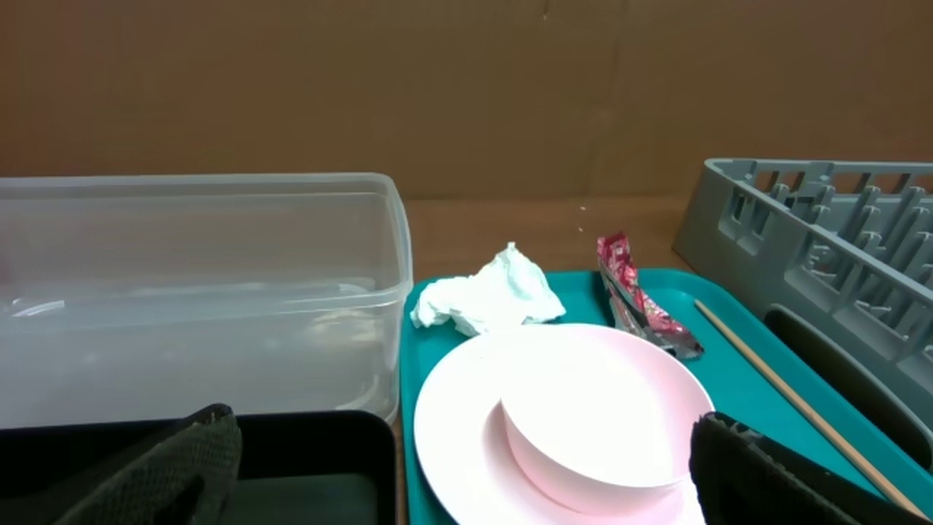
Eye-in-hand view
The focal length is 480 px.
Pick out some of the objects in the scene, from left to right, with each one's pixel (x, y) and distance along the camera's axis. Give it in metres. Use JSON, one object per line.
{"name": "clear plastic container", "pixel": [123, 298], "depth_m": 0.391}
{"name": "black plastic tray", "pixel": [303, 467], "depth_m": 0.261}
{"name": "pink plate", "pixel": [464, 452], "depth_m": 0.274}
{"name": "white crumpled tissue", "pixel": [510, 290], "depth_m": 0.404}
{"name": "pink bowl", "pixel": [601, 420], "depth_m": 0.303}
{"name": "red snack wrapper", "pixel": [614, 254], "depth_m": 0.421}
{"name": "teal tray", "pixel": [735, 387], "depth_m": 0.348}
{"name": "gray dish rack", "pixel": [841, 250], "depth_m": 0.344}
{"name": "wooden chopstick", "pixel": [843, 445], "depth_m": 0.302}

